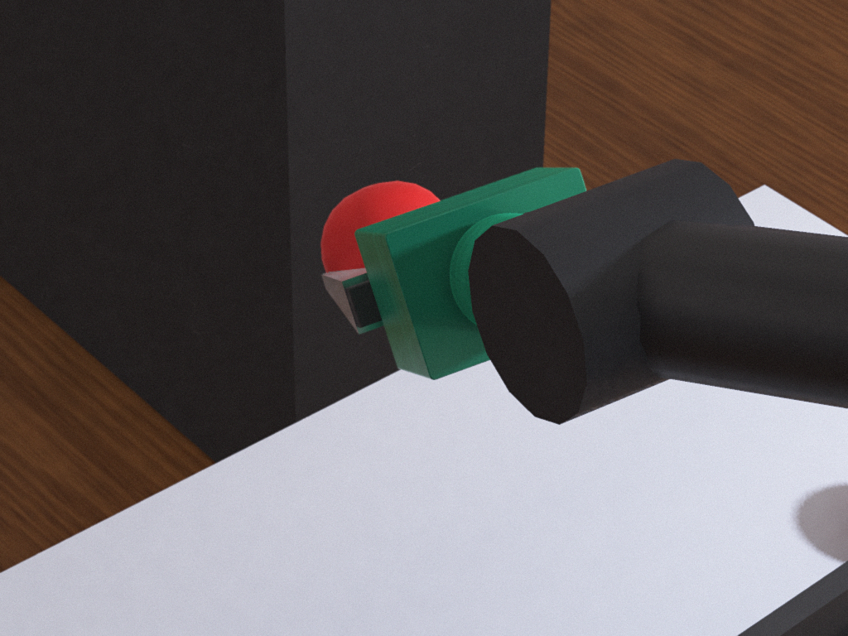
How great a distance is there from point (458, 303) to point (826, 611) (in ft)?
0.99

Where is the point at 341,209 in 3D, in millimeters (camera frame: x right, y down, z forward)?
(-36, -47, 1078)

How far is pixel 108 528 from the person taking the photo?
4.155 feet

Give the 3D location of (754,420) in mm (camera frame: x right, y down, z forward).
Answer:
(178, 55, 1340)

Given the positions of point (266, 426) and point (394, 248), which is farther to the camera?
point (266, 426)

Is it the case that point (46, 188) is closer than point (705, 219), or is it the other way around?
point (705, 219)

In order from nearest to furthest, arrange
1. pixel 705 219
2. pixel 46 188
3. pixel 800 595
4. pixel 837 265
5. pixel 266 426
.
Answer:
pixel 837 265 < pixel 705 219 < pixel 800 595 < pixel 266 426 < pixel 46 188

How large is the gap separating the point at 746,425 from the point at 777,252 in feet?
1.97

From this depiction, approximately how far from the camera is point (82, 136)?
2.45 meters

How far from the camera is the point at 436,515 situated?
1.28 meters

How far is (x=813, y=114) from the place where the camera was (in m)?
3.03

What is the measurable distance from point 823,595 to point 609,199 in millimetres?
396

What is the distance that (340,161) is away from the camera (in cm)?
219.9

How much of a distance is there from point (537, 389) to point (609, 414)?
21.76 inches

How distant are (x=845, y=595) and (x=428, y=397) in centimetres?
30.3

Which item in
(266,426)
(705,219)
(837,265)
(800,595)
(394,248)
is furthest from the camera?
(266,426)

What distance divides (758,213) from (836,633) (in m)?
0.41

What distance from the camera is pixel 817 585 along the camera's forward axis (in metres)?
1.13

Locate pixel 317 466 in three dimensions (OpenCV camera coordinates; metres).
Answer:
(-0.056, 0.078, 1.306)

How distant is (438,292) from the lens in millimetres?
919

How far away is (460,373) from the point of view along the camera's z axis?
136.9cm

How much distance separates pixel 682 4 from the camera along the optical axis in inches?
127.46

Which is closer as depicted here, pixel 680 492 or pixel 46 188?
pixel 680 492
